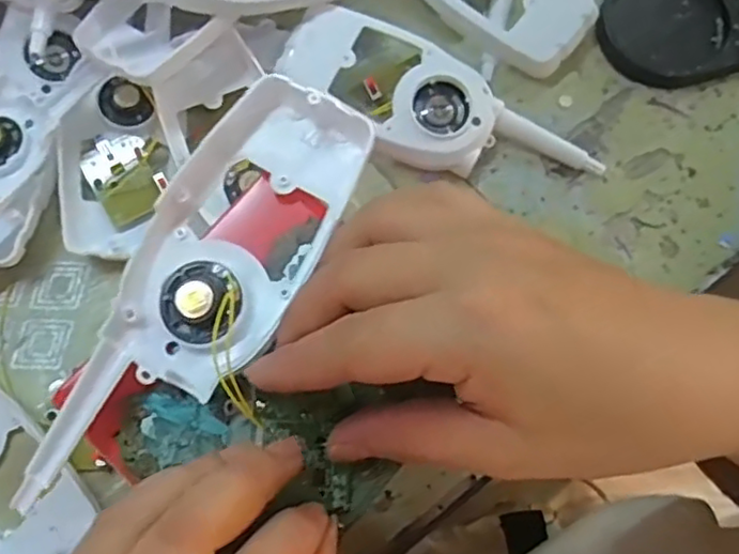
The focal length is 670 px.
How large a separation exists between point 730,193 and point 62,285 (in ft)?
1.10

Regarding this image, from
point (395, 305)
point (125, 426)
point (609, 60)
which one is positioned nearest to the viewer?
point (395, 305)

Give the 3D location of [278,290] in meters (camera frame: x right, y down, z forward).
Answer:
(-0.032, 0.005, 0.236)

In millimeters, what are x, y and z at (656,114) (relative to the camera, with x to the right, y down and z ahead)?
(147, -83, 353)

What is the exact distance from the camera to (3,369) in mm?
322

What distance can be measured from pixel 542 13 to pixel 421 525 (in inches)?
10.11

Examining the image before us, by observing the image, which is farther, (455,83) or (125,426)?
(455,83)

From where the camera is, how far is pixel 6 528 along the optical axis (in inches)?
11.98

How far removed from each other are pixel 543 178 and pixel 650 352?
0.19 metres

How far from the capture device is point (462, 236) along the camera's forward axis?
7.59 inches

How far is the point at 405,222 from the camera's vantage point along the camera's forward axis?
0.673 ft

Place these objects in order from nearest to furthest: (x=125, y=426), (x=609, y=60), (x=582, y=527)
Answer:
1. (x=125, y=426)
2. (x=582, y=527)
3. (x=609, y=60)

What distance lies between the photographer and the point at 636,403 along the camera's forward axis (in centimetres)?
16.9

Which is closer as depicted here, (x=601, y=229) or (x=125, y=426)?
(x=125, y=426)

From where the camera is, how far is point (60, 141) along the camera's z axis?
0.33m

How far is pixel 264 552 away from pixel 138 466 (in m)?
0.07

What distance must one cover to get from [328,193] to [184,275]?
0.192 feet

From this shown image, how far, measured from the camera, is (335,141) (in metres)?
0.25

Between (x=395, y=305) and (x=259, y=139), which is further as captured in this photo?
(x=259, y=139)

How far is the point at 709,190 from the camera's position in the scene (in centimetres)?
34.3

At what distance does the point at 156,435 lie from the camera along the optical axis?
22.6 centimetres

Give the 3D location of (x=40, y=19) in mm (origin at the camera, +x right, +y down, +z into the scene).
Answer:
(-157, -123, 316)

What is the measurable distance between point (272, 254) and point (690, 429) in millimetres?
142
